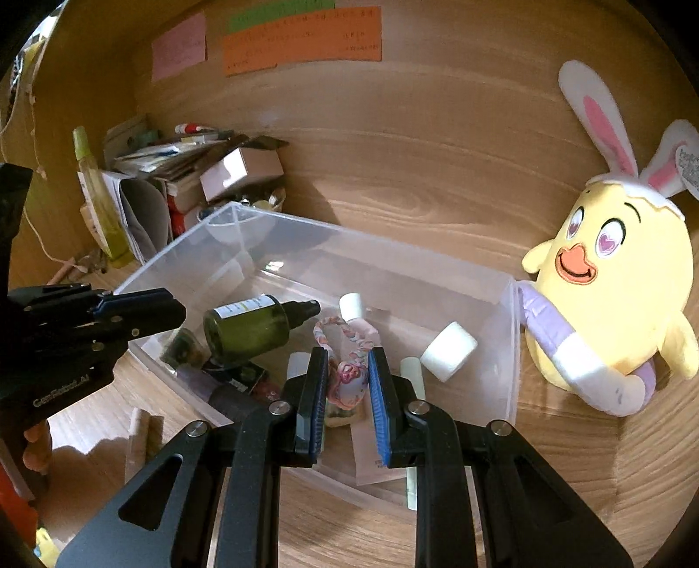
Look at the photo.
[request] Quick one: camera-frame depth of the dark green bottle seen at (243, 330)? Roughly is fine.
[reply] 17 cm
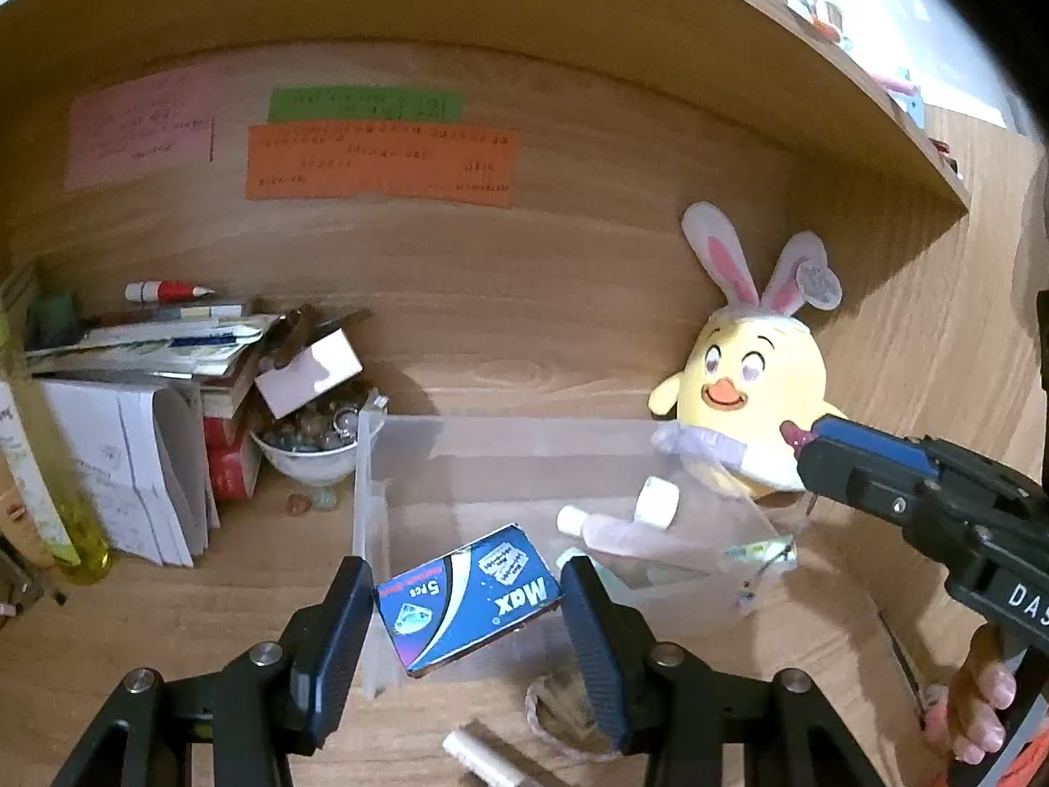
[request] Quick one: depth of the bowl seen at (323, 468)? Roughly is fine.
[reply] 31 cm
